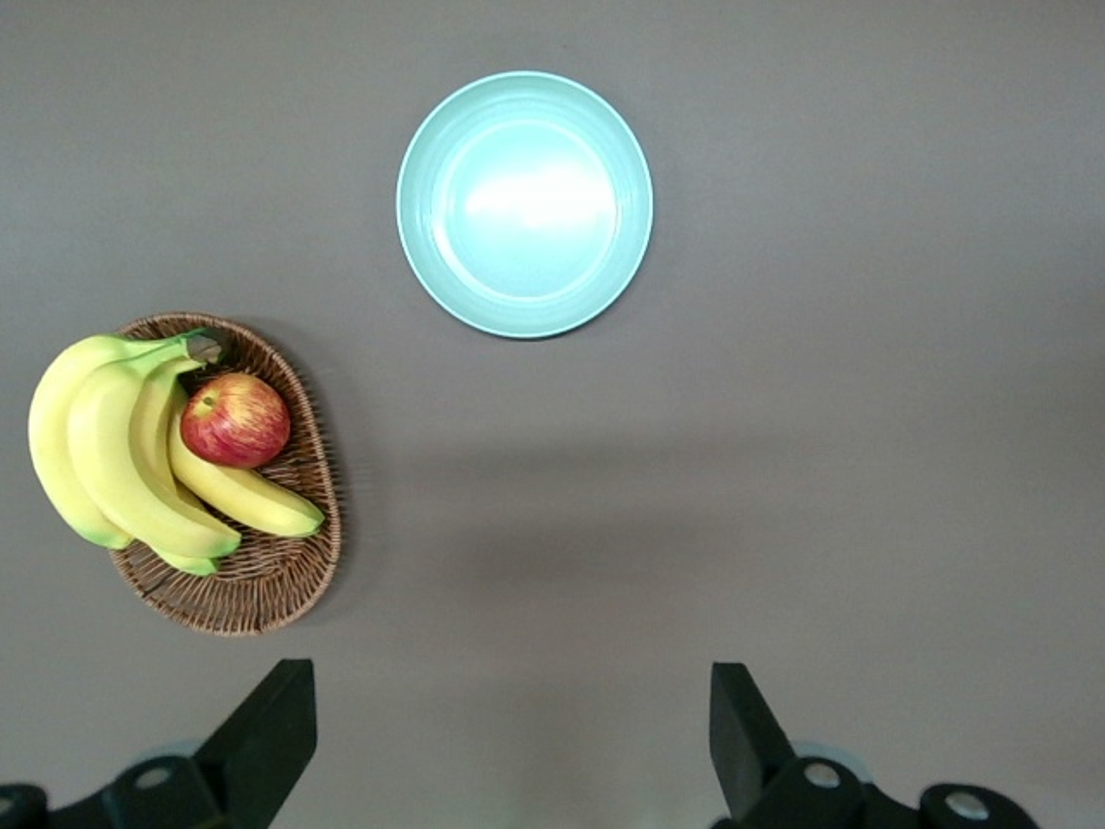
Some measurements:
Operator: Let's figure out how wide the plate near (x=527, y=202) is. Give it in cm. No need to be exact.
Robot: 20 cm
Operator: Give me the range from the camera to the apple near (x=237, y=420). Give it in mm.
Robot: 512 mm
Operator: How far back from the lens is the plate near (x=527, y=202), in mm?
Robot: 528 mm
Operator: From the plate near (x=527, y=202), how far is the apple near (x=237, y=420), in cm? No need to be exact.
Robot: 28 cm
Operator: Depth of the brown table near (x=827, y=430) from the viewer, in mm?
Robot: 561 mm
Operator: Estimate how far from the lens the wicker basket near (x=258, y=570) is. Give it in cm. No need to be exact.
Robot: 58 cm
